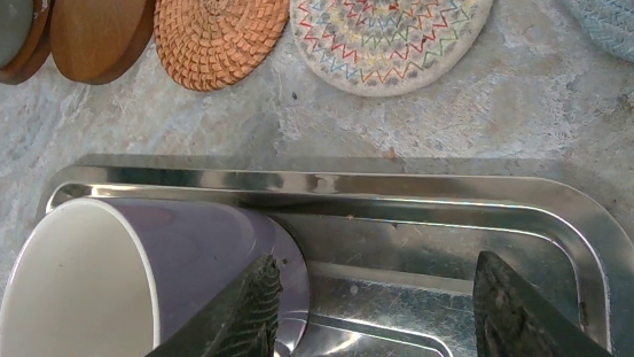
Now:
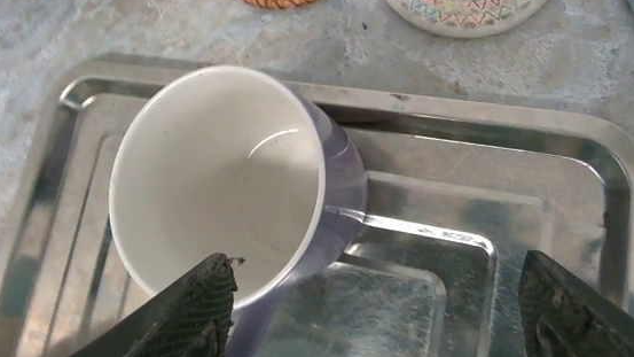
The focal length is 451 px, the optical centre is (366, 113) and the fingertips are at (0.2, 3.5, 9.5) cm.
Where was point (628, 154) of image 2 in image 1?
[594, 226]
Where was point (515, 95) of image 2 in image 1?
[457, 158]
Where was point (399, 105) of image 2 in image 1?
[327, 186]
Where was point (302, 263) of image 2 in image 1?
out of view
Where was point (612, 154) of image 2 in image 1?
[573, 228]
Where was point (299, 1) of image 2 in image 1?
[230, 80]
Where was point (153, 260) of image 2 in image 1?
out of view
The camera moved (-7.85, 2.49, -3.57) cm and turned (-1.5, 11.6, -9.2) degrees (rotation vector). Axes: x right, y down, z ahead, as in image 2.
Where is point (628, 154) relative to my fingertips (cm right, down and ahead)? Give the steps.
In image 1: (594, 226)
Lens distortion: small
Corrected for the turn = (594, 226) rotated by (1.5, -11.6, 9.2) degrees = (470, 231)
Disparity in x = 470 - 628 = -158 px
Pixels from centre = 470 - 366 = 104 px
Depth = (focal length * move right - pixels from centre * move ahead) / disparity = (451 * (-7.85) - 104 * (-3.57)) / (-158) = (-3540.35 - (-371.28)) / (-158) = -3169.07 / (-158) = 20.1 cm
Right of the camera = (x - centre x) * depth / focal length = (628 - 366) * 20.1 / 451 = 11.7 cm
Down from the camera = (y - centre y) * depth / focal length = (154 - 113) * 20.1 / 451 = 1.8 cm
From the fingertips = (right, down, depth) - fingertips = (11.7, 1.8, 20.1) - (0.2, 3.5, 9.5) = (11.5, -1.7, 10.6) cm
Is that point where the fingertips would close? no
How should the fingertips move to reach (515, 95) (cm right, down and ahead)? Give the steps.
In image 1: (457, 158)
Lens distortion: small
Corrected for the turn = (457, 158) rotated by (1.5, -11.6, 9.2) degrees = (358, 152)
Disparity in x = 358 - 515 = -157 px
Pixels from centre = 358 - 366 = -8 px
Depth = (focal length * move right - pixels from centre * move ahead) / disparity = (451 * (-7.85) - (-8) * (-3.57)) / (-157) = (-3540.35 - 28.56) / (-157) = -3568.91 / (-157) = 22.7 cm
Right of the camera = (x - centre x) * depth / focal length = (515 - 366) * 22.7 / 451 = 7.5 cm
Down from the camera = (y - centre y) * depth / focal length = (95 - 113) * 22.7 / 451 = -0.9 cm
From the fingertips = (right, down, depth) - fingertips = (7.5, -0.9, 22.7) - (0.2, 3.5, 9.5) = (7.3, -4.4, 13.2) cm
Is that point where the fingertips would close? no
